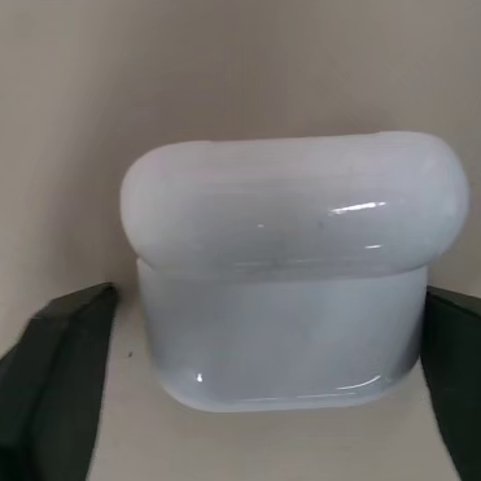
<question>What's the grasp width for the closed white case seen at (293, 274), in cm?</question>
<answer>4.6 centimetres</answer>
